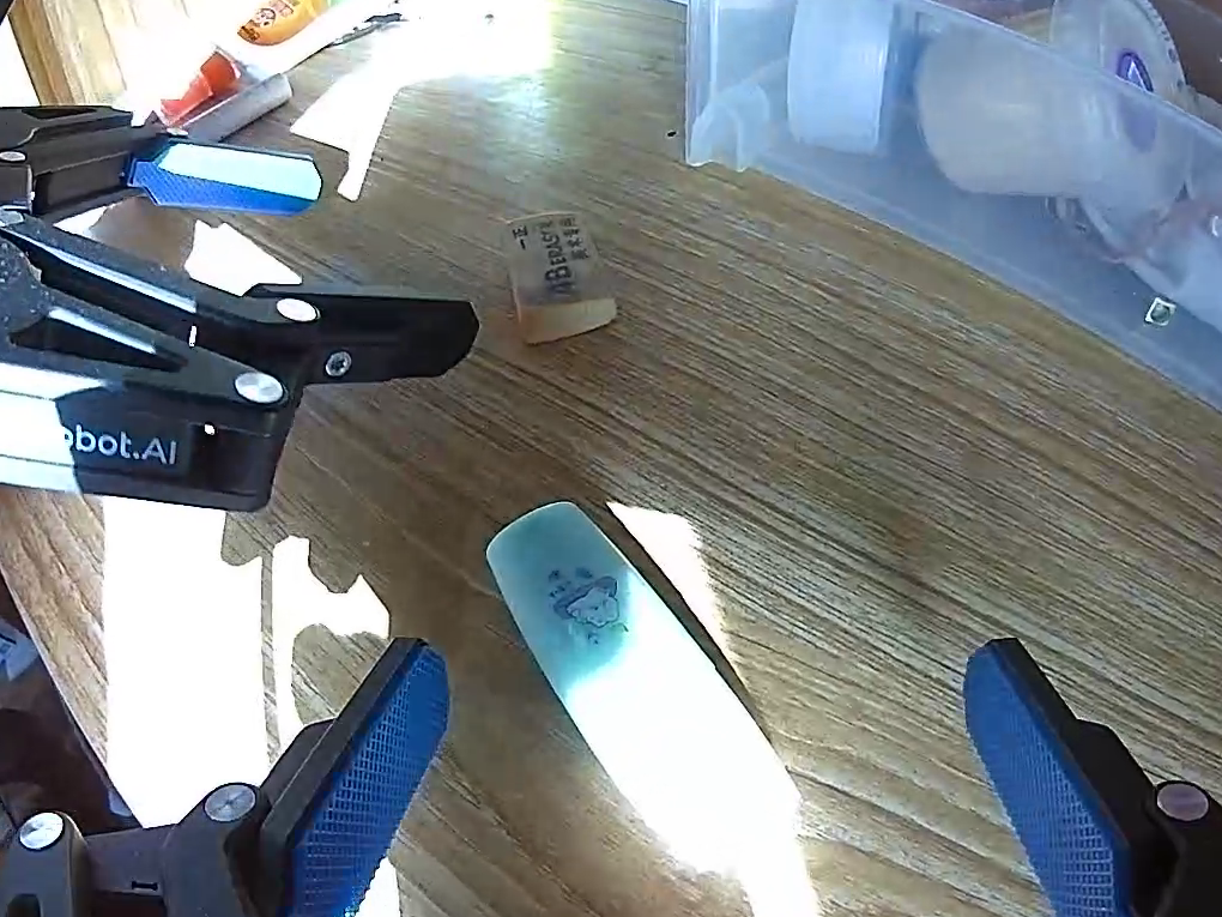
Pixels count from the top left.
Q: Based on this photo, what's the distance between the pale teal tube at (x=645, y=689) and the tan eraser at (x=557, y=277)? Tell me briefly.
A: Somewhere around 10.5 centimeters.
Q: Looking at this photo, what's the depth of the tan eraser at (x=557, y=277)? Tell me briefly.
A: It's roughly 17.6 centimeters from the lens.
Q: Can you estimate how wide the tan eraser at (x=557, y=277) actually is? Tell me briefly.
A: Best guess: 2.4 centimeters.
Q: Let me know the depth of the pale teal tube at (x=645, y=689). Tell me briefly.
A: Roughly 11.5 centimeters.
